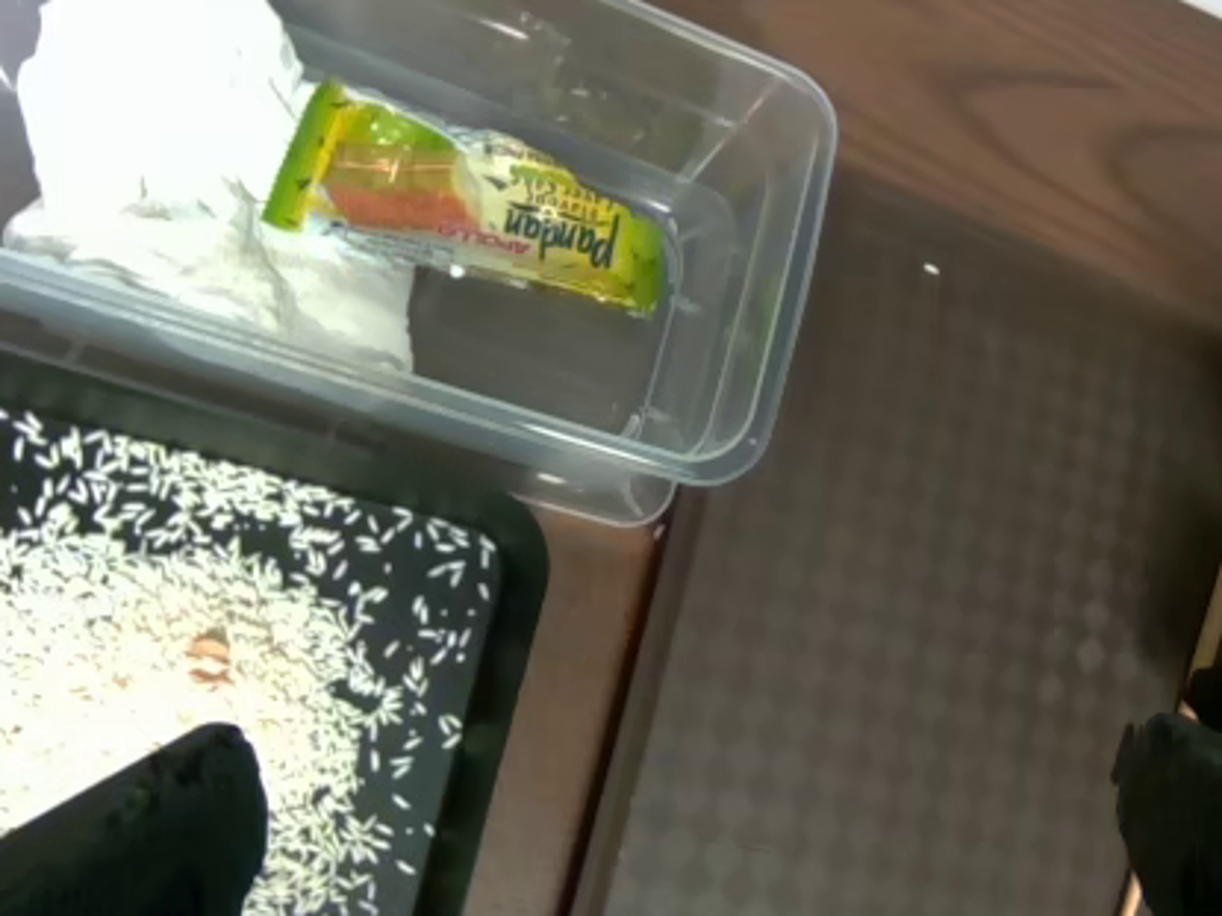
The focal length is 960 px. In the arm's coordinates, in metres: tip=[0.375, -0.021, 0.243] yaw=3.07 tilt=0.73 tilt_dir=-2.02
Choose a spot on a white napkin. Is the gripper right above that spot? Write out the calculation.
White napkin: pixel (163, 92)
Where the gripper would land: (448, 678)
Offset right in the image ≈ -0.103 m
Offset up in the image ≈ 0.180 m
Image right, in the arm's axes = (cos(yaw), sin(yaw)) = (cos(3.07), sin(3.07)) = (-0.997, 0.072)
Image up, in the arm's axes = (-sin(yaw), cos(yaw)) = (-0.072, -0.997)
Move = offset right × image right + offset up × image up = -0.103 × (-0.997, 0.072) + 0.180 × (-0.072, -0.997) = (0.090, -0.187) m
Goal = tip + move = (0.375, -0.021) + (0.090, -0.187) = (0.465, -0.208) m
Distance to move = √(0.090² + (-0.187)²) = 0.208 m
Lined up (within 0.02 m)? 0.208 ≥ 0.02, so no
